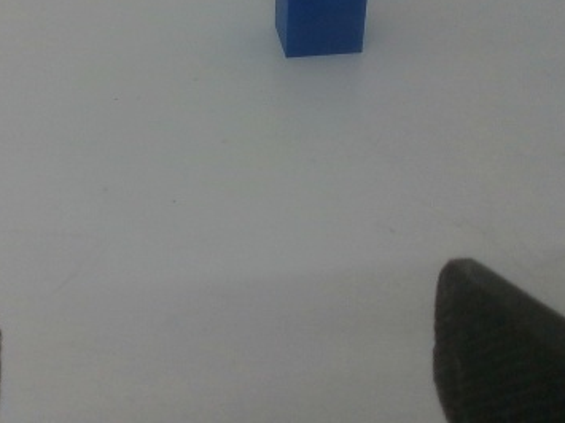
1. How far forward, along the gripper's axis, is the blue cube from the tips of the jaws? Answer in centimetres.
34.3
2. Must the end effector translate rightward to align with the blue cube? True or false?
true
